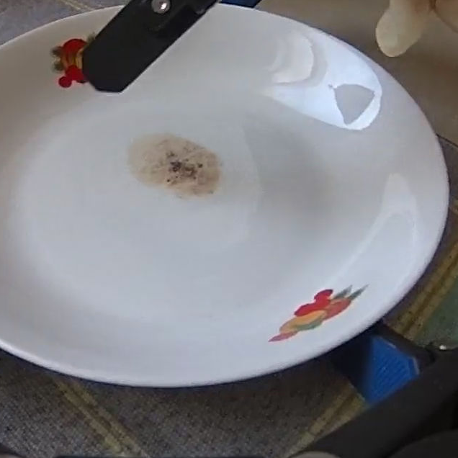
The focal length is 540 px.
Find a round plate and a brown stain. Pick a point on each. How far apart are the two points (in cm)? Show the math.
Round plate: at (214, 221), depth ≈ 17.9 cm
Brown stain: at (170, 163), depth ≈ 19.9 cm
Difference across the image ≈ 2.5 cm
Depth difference = 19.9 − 17.9 = 2.0 cm
Straight-line distance = √(difference across the image² + depth difference²) = √(2.5² + 2.0²) = 3.2 cm
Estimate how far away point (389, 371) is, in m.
0.10
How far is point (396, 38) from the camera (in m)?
0.17
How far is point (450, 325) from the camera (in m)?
0.15
